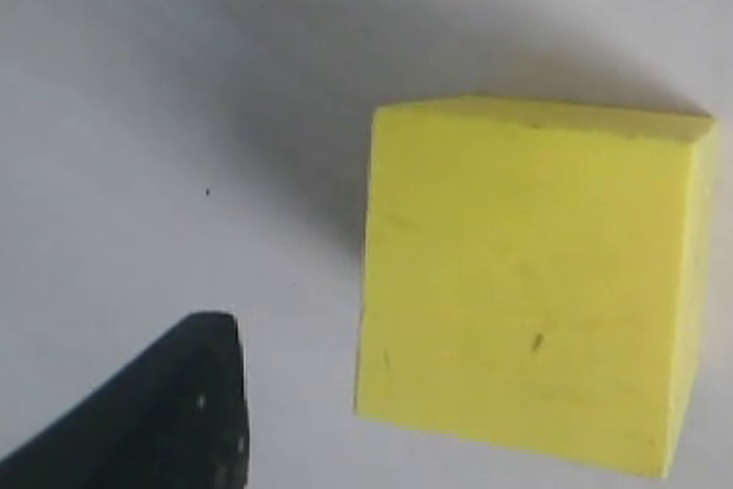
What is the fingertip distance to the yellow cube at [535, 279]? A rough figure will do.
5 centimeters.
